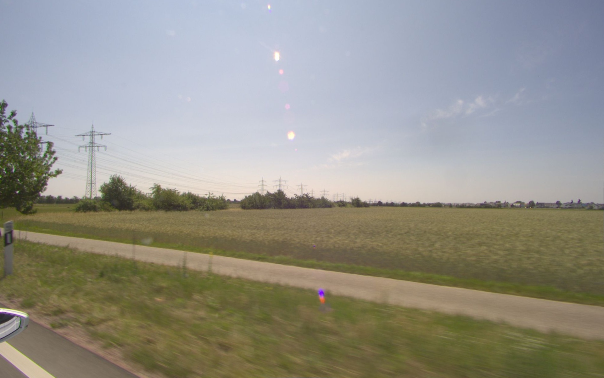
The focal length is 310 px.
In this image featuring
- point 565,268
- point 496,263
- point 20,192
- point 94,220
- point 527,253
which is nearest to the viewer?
point 565,268

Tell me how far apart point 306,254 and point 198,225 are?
1083 cm

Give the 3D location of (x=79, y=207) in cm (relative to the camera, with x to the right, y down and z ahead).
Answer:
(-3320, 186, 4597)

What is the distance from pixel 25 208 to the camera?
659 inches

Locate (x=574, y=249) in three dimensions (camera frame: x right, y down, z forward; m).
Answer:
(10.65, 2.04, 12.09)

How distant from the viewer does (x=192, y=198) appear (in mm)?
60384

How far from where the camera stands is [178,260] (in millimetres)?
13357

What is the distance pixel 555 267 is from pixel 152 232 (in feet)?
67.0

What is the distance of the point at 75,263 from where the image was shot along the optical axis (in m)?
7.75

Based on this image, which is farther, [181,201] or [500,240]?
[181,201]

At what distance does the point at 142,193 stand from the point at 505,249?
55.9 m

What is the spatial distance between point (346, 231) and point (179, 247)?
9.37 metres

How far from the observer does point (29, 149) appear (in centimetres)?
1658

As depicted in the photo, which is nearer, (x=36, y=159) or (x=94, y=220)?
(x=36, y=159)

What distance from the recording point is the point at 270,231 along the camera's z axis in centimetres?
1795

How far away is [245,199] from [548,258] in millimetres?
64372

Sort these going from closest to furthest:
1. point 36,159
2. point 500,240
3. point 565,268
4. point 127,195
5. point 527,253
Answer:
point 565,268 < point 527,253 < point 500,240 < point 36,159 < point 127,195

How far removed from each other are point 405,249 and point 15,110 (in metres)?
20.5

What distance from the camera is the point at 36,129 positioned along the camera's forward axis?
1518 centimetres

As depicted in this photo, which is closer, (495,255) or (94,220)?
(495,255)

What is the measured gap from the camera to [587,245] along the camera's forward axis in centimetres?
1286

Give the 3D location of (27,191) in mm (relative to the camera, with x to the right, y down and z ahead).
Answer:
(-13660, -183, 15332)

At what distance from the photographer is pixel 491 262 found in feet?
33.4
